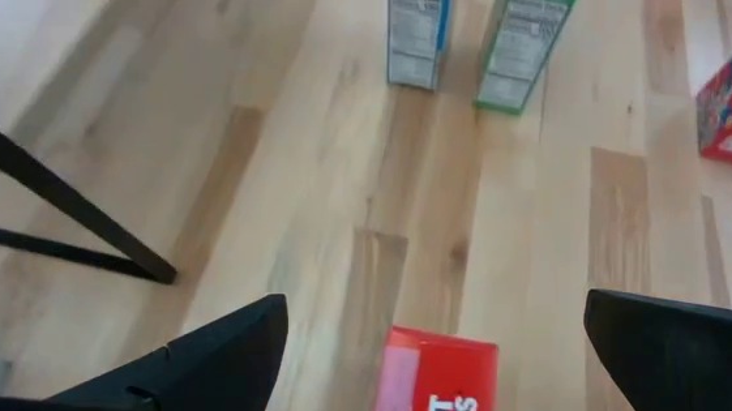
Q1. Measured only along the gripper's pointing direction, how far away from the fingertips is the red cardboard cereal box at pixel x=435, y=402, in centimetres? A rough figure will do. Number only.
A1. 4

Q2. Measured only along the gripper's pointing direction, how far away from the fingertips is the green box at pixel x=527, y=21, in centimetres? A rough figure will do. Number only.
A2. 22

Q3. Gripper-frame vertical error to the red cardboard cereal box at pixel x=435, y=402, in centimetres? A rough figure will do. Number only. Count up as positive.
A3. -6

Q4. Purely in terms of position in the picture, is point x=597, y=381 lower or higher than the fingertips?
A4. lower

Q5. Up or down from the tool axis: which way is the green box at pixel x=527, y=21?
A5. up

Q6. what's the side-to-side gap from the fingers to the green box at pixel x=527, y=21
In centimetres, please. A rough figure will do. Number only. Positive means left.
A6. -8

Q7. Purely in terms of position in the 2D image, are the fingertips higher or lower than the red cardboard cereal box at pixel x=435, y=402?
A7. higher

